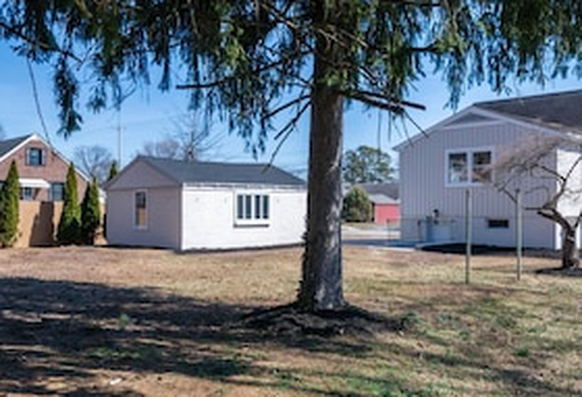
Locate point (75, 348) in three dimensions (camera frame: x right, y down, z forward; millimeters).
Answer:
(-1995, 1389, 5865)

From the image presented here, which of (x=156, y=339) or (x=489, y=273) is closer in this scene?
(x=156, y=339)

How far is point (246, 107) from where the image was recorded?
6.84m

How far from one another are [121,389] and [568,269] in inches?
505

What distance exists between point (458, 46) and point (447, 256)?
14.2m

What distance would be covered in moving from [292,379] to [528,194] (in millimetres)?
16345

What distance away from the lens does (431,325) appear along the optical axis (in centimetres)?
799

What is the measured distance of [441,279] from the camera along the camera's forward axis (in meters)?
13.2

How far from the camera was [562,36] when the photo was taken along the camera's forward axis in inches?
255

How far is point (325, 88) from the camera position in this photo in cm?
667

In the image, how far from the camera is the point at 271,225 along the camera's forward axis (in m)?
25.9

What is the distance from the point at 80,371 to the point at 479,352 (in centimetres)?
385

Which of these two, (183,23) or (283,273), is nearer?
(183,23)

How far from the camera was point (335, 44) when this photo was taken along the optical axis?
18.0 ft

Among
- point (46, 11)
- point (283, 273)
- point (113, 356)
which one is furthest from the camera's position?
point (283, 273)

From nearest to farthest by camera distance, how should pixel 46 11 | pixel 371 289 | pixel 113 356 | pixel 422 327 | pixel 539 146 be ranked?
pixel 46 11 → pixel 113 356 → pixel 422 327 → pixel 371 289 → pixel 539 146

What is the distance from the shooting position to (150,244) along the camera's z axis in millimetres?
23250

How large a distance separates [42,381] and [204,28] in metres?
3.01

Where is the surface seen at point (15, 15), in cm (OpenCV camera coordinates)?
(-224, -149, 503)

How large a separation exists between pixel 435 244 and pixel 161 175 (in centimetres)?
936

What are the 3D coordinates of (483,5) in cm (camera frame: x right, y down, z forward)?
(166, -173, 623)

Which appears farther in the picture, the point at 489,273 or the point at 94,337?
the point at 489,273

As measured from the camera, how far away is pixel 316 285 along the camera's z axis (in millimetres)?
7340
